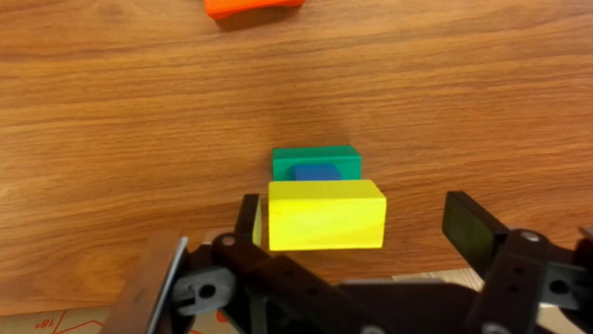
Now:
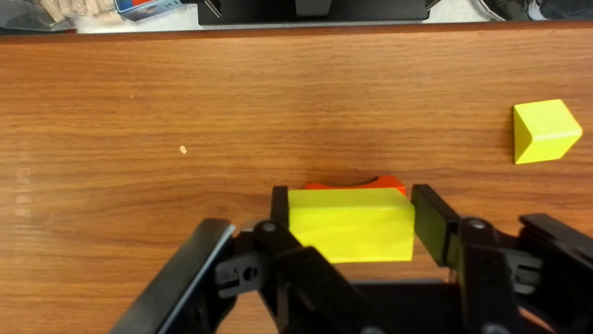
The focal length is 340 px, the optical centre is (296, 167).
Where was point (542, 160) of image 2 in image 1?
out of view
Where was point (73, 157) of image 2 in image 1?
out of view
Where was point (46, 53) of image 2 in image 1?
out of view
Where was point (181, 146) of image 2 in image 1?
out of view
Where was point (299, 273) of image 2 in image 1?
on the gripper
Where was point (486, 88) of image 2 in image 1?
out of view
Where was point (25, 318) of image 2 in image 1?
out of view
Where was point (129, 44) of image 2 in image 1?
out of view
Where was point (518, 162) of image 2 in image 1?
out of view
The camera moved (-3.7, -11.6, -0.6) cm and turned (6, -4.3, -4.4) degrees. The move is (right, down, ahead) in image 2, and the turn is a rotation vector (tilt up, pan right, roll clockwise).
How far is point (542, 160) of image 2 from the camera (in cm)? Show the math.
Match in image 1: out of view, so can't triangulate
Estimated depth ≈ 22.6 cm
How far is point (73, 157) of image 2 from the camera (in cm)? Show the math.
Match in image 1: out of view, so can't triangulate
Estimated depth ≈ 24.2 cm
